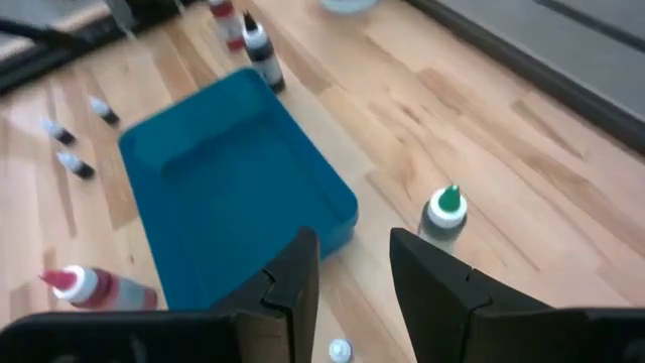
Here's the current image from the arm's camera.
How far is the green-capped bottle near column 442, row 211 from me, looking through this camera? Round it. Say it as you would aloud.
Answer:
twenty-five centimetres
Need depth of the spot at column 472, row 184 from the camera. Round it. Say it as you would aloud.
Answer:
thirty-six centimetres
Looking at this photo, what's the depth of the spot at column 333, row 114? Round it. Say it as you would aloud.
Answer:
forty-four centimetres
How far into the scene is the spot at column 98, row 173, counting from the camera? Round it. Say it as you would aloud.
Answer:
forty-five centimetres
Could you check which is nearer to the camera, the spot at column 573, row 287 or the spot at column 201, row 187?
Answer:
the spot at column 573, row 287
